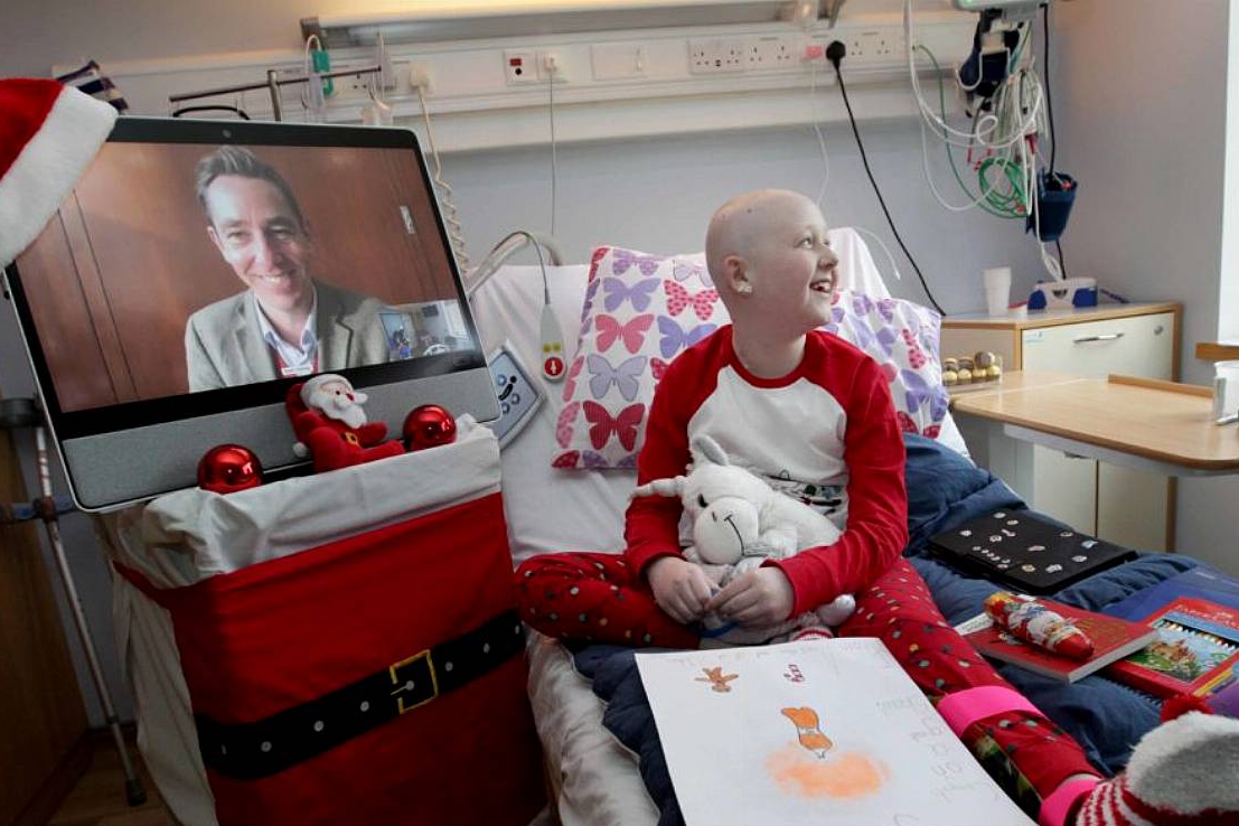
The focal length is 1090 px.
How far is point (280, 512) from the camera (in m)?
1.210
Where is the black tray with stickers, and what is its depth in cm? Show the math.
Pixel: (1025, 551)
Opposite edges: (930, 542), (1134, 556)
Apparent span = √((1134 − 930)² + (556 − 542)²) = 204 px
True span ≈ 28.3 cm
Distance = focal length × true span ÷ apparent span = 1090 × 28.3 ÷ 204 = 151.2 cm
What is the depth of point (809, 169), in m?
2.516
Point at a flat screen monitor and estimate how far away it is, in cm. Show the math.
Pixel: (238, 298)
Opposite edges: (31, 350), (447, 242)
Apparent span = √((447 − 31)² + (350 − 242)²) = 430 px
True span ≈ 54.9 cm
Distance = focal length × true span ÷ apparent span = 1090 × 54.9 ÷ 430 = 139.2 cm
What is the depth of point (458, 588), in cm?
142.2
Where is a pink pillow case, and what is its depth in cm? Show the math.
Pixel: (684, 318)
Opposite edges: (571, 358), (937, 341)
Apparent span = √((937 − 571)² + (358 − 341)²) = 366 px
True span ≈ 62.3 cm
Distance = focal length × true span ÷ apparent span = 1090 × 62.3 ÷ 366 = 185.5 cm
